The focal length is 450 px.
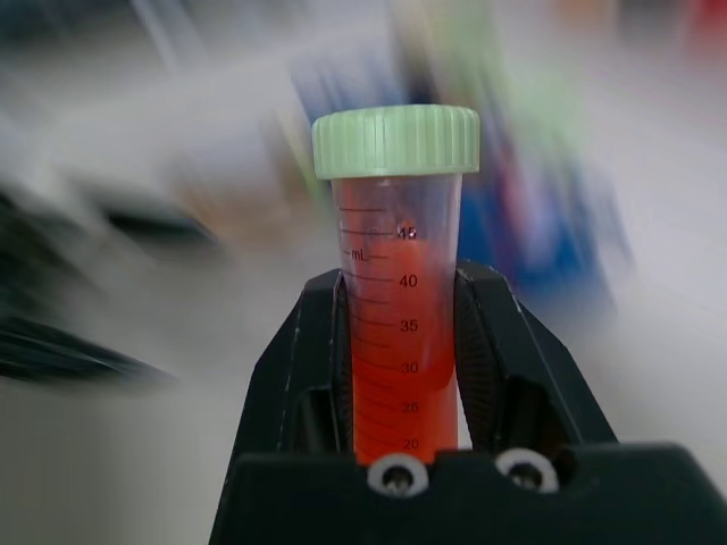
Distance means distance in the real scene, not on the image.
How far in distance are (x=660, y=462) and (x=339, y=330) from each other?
1.92 inches

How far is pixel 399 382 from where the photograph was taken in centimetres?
9.3

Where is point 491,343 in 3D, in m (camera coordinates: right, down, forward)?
(0.021, 0.011, 0.070)

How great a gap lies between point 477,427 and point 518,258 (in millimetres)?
169

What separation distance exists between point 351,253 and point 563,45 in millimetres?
455

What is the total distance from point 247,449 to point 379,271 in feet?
0.131

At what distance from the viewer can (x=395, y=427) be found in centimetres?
9.7

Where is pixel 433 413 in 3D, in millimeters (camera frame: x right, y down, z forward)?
(16, 31, 97)

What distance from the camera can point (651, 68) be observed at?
391mm

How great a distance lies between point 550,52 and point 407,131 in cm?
43.6

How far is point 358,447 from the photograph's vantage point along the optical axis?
10.4 cm

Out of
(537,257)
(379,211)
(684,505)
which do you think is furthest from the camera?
(537,257)

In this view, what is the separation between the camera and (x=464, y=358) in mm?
88

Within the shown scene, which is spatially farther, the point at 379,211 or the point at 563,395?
the point at 379,211

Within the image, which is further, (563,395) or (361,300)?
(361,300)

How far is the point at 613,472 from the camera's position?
55mm

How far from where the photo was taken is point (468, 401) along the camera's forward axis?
0.084m

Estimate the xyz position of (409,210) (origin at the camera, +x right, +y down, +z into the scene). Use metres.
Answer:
(0.009, -0.011, 0.082)

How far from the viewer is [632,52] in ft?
1.350

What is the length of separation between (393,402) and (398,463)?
37mm

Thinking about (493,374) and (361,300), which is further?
(361,300)

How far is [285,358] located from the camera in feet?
0.228

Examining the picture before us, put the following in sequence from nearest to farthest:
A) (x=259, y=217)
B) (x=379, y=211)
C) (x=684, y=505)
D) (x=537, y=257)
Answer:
(x=684, y=505) → (x=379, y=211) → (x=537, y=257) → (x=259, y=217)
